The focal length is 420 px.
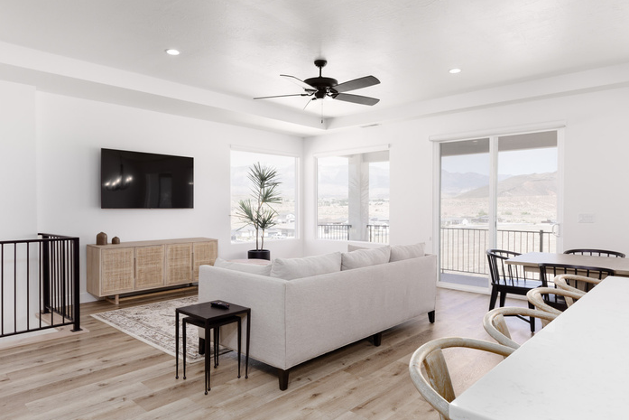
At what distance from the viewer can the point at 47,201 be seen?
5.08 meters

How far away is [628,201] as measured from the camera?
16.9ft

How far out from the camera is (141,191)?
19.3 ft

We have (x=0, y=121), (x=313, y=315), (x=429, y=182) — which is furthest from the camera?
(x=429, y=182)

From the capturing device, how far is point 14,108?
15.0 feet

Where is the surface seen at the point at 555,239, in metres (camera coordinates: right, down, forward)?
(3.14, 0.39, 5.75)

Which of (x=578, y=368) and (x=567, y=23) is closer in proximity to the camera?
(x=578, y=368)

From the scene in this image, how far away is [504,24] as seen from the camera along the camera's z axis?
3782 millimetres

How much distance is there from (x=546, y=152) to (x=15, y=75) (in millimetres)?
6441

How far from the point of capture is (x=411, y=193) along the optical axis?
6919 millimetres

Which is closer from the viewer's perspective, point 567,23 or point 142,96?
point 567,23

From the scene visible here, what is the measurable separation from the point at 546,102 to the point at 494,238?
192 centimetres

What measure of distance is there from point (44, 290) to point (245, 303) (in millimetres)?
3022

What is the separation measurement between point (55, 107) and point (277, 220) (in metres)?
4.19

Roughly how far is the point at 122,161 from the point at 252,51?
2.62 metres

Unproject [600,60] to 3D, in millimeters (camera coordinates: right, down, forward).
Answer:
(3071, -1622, 4746)

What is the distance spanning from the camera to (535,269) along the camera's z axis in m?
4.11

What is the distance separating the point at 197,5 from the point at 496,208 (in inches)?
189

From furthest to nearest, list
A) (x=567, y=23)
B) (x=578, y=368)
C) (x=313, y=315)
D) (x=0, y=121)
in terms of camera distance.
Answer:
(x=0, y=121)
(x=567, y=23)
(x=313, y=315)
(x=578, y=368)

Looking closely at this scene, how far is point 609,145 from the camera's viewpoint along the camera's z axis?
17.3ft

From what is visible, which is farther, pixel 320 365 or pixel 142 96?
pixel 142 96

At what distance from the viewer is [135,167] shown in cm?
581

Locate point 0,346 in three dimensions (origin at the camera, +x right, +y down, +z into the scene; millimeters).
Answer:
(-2769, 1198, 3557)
